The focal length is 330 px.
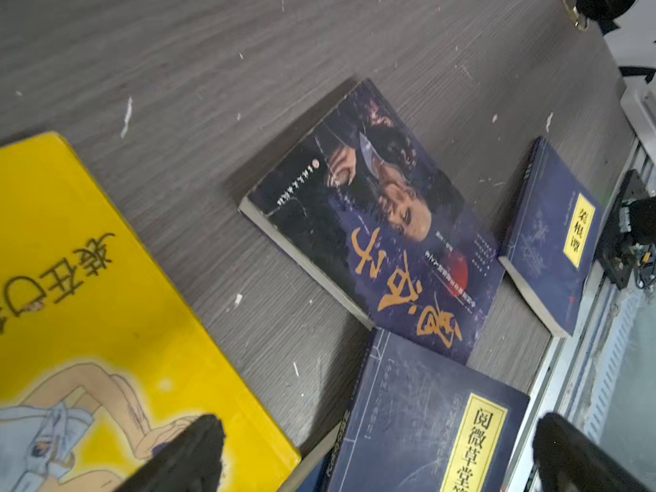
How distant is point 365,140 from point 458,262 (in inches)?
4.91

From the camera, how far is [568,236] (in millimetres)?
345

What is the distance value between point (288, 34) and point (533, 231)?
287 mm

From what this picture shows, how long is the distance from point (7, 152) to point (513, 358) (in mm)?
382

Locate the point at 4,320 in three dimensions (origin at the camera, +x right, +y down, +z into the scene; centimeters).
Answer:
(-13.5, 3.0, 16.2)

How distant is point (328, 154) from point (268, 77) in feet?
0.23

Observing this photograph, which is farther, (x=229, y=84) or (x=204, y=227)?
(x=229, y=84)

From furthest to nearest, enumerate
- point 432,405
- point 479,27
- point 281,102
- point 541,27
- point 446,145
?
point 541,27
point 479,27
point 446,145
point 281,102
point 432,405

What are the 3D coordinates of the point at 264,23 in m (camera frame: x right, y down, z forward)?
(-0.044, -0.153, 0.251)

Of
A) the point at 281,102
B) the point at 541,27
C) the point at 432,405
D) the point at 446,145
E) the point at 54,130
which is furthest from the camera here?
the point at 541,27

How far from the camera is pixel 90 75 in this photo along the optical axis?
0.667 ft

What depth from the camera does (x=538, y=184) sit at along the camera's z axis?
0.34 m

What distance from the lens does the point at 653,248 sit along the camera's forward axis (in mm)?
423

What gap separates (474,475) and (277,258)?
7.97 inches

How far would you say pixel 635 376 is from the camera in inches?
14.87

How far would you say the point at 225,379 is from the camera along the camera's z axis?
0.625 ft

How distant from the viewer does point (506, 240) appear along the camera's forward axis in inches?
11.60

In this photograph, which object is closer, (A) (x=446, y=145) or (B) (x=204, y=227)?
(B) (x=204, y=227)

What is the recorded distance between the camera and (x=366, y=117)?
25.7 centimetres

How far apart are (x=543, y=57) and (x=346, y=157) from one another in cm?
36.7

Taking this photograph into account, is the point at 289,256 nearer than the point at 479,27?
Yes

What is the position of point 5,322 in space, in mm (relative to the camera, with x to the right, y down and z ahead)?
(-135, 31, 163)

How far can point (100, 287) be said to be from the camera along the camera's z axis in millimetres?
177
